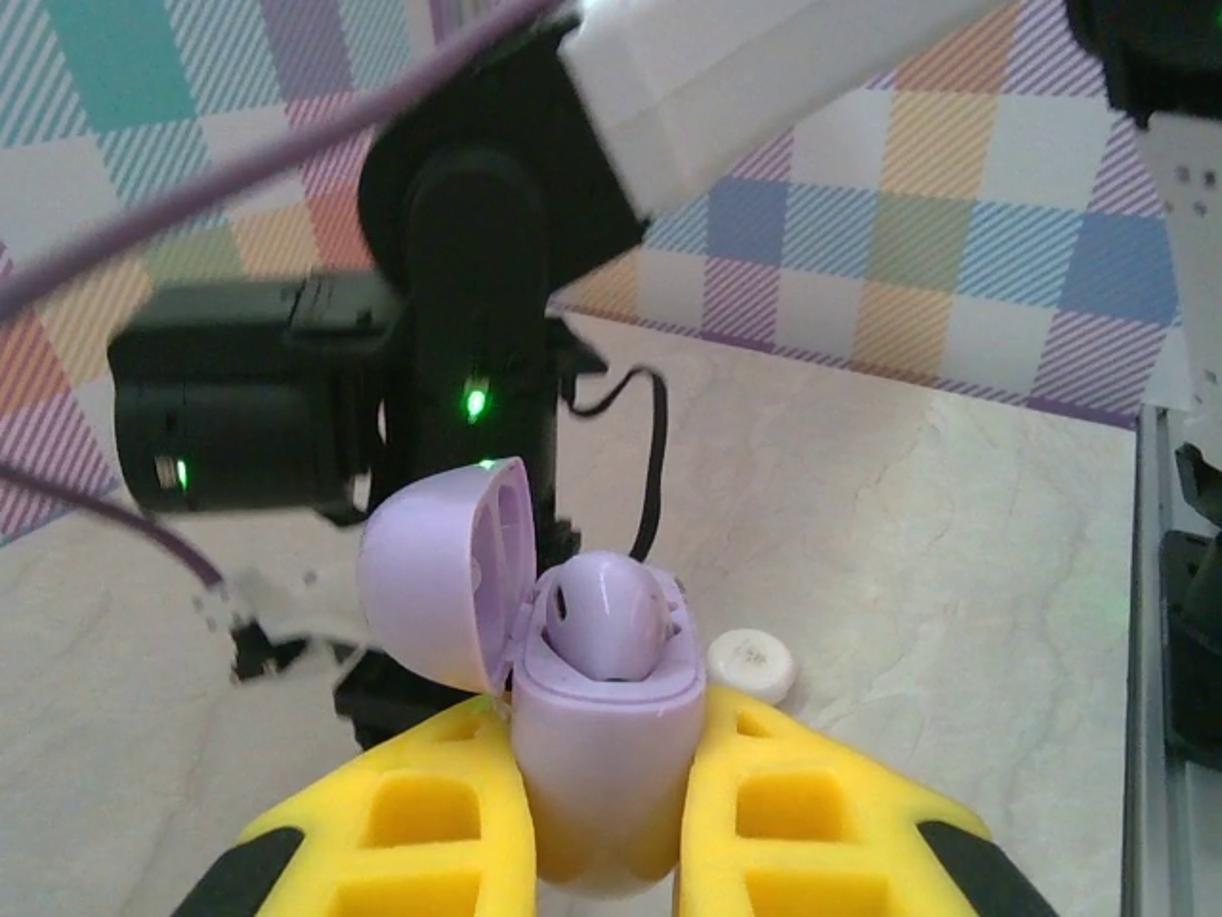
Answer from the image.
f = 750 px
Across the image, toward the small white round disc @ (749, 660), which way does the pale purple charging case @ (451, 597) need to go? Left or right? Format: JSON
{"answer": "right"}
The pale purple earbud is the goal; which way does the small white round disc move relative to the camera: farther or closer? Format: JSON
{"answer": "closer"}
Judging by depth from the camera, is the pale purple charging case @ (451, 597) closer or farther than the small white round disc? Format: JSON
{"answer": "closer"}
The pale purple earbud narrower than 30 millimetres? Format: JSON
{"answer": true}
